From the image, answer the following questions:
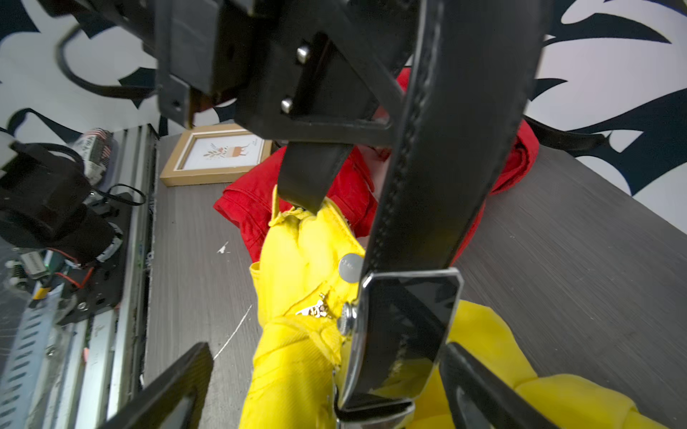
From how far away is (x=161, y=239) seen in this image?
0.367 metres

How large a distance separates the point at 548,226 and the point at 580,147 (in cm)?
18.9

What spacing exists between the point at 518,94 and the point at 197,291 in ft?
1.183

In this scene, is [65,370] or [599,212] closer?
[65,370]

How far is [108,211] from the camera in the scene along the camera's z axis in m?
0.377

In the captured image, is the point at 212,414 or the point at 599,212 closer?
the point at 212,414

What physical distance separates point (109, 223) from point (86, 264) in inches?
2.27

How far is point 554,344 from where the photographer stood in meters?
0.257

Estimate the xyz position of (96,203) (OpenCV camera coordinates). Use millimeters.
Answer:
(-381, -19, 390)

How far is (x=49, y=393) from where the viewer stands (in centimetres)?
26.0

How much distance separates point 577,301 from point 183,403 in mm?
395

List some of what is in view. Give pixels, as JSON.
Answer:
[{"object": "shiny buckle", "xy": [408, 319]}, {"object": "belt", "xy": [464, 149]}]

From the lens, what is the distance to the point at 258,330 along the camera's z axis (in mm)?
283

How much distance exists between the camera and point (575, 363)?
0.247 m

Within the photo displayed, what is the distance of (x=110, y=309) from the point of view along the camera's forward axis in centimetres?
30.5

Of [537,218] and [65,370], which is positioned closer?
[65,370]

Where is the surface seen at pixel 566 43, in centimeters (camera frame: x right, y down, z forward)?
(39.9, -27.2, 40.7)

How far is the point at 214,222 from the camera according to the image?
37.9cm
